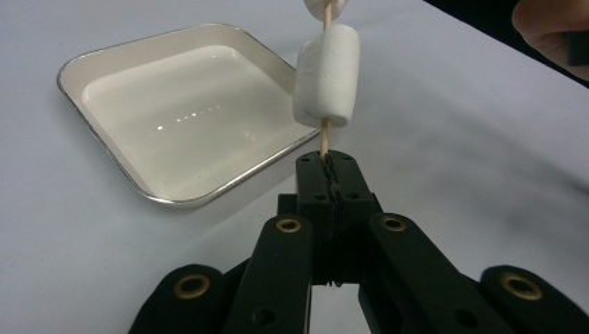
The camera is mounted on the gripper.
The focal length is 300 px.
How long would a straight line from the square white tray @ (103, 59) to point (261, 64) be in cm?
~12.1 cm
Which is the more faraway one, point (193, 144) or point (261, 64)?
point (261, 64)
Which of point (72, 21) and point (70, 64) is at the greater distance from the camera?
point (72, 21)
